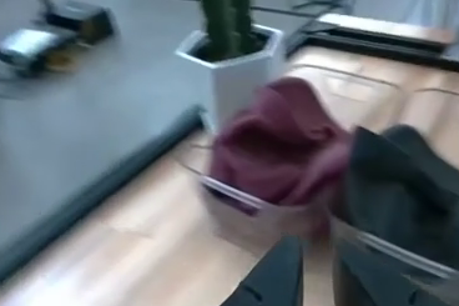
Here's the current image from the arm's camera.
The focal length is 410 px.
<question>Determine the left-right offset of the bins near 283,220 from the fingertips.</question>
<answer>Approximately 11 millimeters left.</answer>
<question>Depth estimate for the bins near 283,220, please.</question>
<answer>Maybe 390 millimeters.</answer>
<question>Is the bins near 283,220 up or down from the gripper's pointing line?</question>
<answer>Move the gripper down.</answer>
